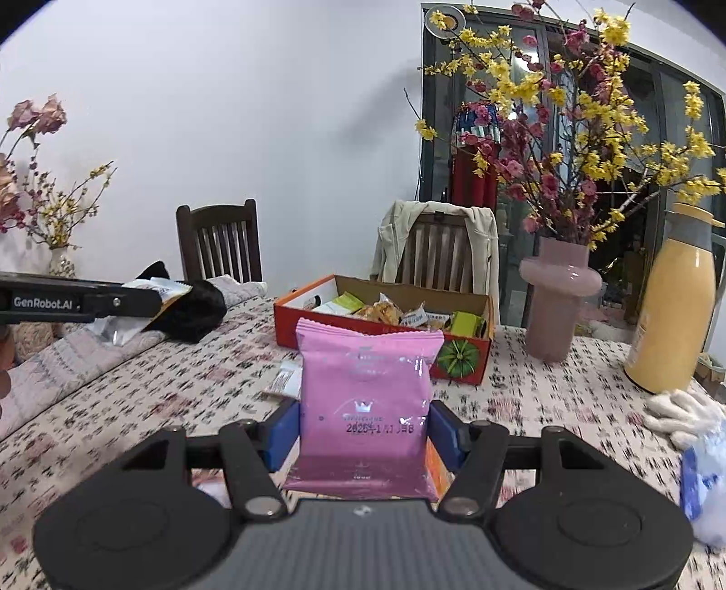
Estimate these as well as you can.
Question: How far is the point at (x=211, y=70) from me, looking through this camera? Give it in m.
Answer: 0.832

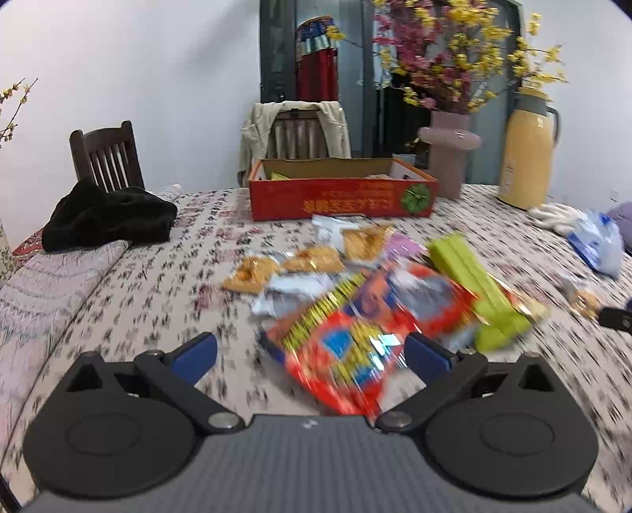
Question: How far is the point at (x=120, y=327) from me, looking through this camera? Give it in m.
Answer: 0.243

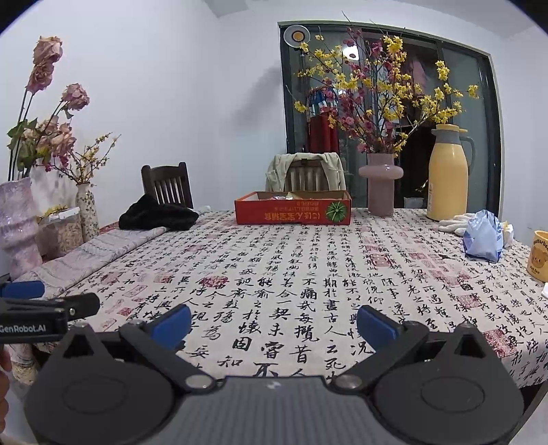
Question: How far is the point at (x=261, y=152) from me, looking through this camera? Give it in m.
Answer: 2.058

